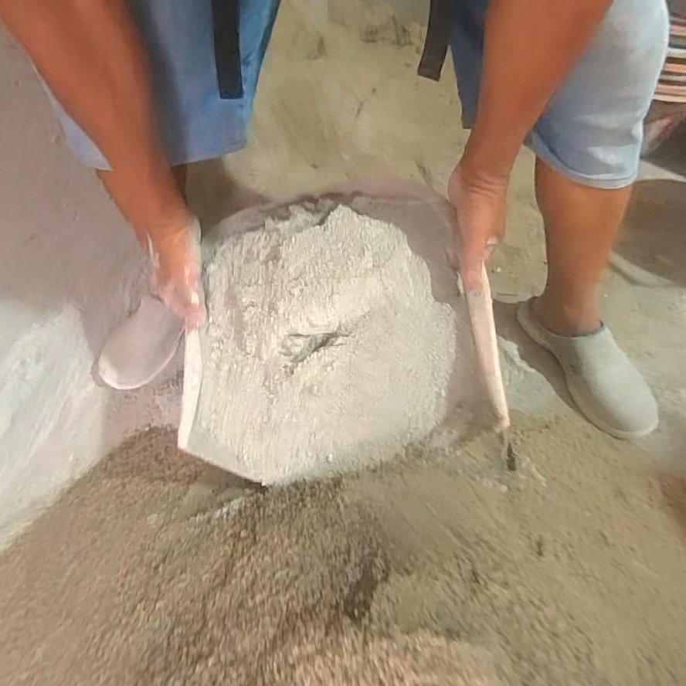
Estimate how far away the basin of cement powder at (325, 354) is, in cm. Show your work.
Edges: (185, 338), (496, 336)
Actual size ≈ 36.3 cm
Size in the image = √((496 - 185)² + (338 - 336)²) = 311 px
Focal length ≈ 440 px
Distance = focal length × actual size / size in the image = 440 × 36.3 / 311 = 51.4 cm
